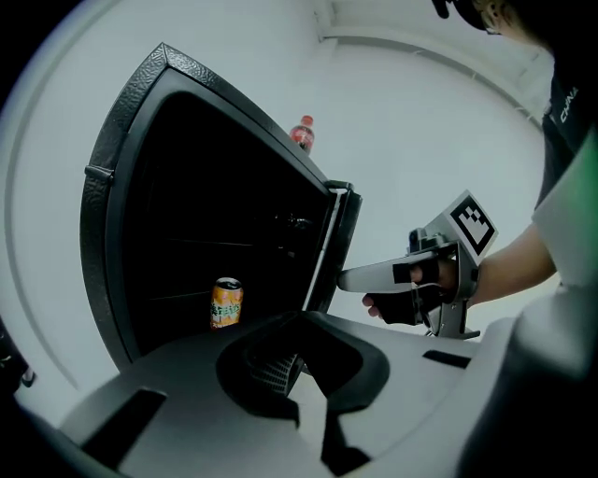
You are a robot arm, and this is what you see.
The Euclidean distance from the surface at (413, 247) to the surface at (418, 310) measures 8.6 cm.
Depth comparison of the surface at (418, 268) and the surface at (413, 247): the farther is the surface at (413, 247).
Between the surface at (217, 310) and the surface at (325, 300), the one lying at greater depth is the surface at (325, 300).
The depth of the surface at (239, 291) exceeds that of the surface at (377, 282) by 13.4 cm.
